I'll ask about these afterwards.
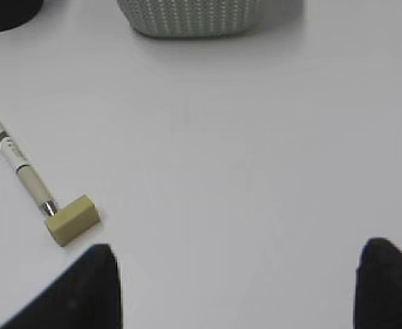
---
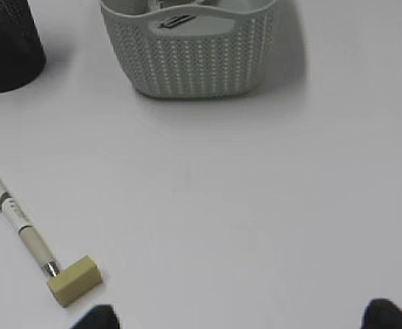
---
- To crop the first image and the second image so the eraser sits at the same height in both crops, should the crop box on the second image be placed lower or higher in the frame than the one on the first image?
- lower
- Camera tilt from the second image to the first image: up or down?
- down
